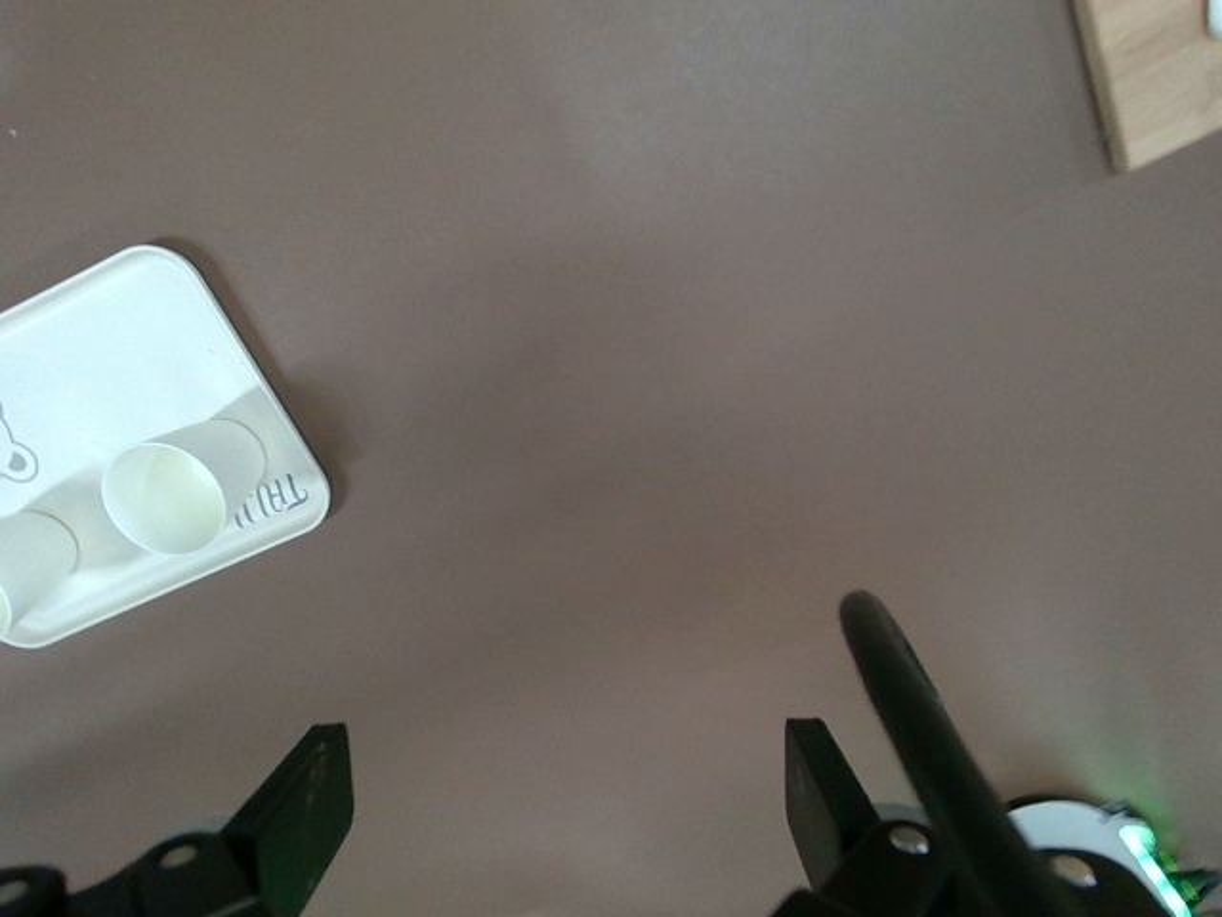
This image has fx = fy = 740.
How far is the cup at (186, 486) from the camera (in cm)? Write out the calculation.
Actual span ≈ 7.5 cm
Edge pixels: (169, 435), (207, 545)
Apparent span = √((207 - 169)² + (545 - 435)²) = 116 px
Distance from the camera = focal length × actual span / apparent span = 740 × 7.5 / 116 = 47.8 cm
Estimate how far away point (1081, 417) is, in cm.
52.4
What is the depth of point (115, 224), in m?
0.474
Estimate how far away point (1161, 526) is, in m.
0.555
